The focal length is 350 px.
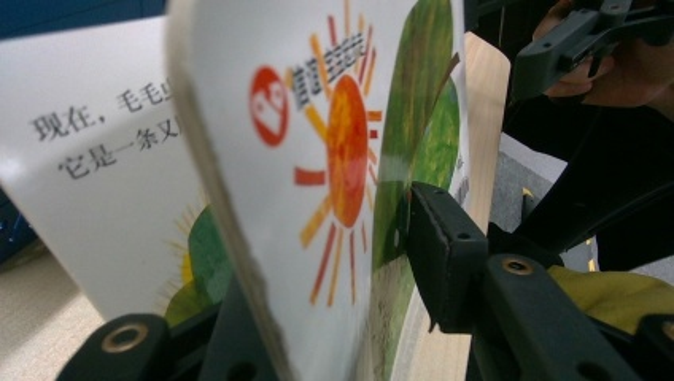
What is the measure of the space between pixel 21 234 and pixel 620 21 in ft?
0.898

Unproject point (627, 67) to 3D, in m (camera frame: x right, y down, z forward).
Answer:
(0.182, -0.078, 0.215)

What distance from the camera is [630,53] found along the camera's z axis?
0.210 metres

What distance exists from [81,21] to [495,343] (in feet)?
0.418

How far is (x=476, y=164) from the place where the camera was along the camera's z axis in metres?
0.272

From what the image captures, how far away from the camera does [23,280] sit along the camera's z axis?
0.391 feet

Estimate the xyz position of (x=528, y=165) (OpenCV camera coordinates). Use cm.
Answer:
(103.7, -13.5, 186.3)

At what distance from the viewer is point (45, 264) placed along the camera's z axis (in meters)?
0.124

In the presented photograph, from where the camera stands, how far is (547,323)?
0.052m

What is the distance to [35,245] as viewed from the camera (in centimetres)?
12.6

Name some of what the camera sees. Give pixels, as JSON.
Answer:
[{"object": "cover", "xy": [342, 143]}]

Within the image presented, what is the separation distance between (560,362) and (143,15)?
0.138 m

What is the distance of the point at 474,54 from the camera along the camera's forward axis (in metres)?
0.411

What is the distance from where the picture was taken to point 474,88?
0.355 m
